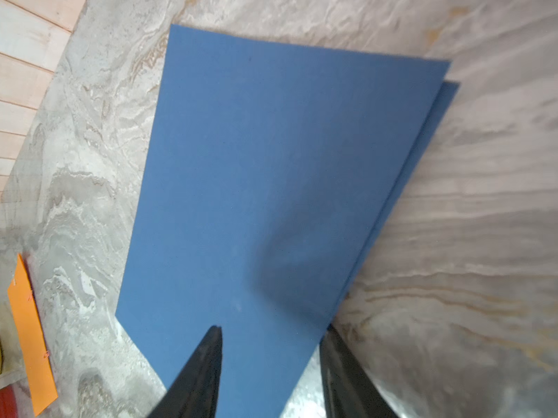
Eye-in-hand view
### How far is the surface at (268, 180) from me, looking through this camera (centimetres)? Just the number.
10.7

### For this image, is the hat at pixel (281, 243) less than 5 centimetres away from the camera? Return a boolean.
not in the image

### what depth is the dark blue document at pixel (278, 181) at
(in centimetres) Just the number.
10.5

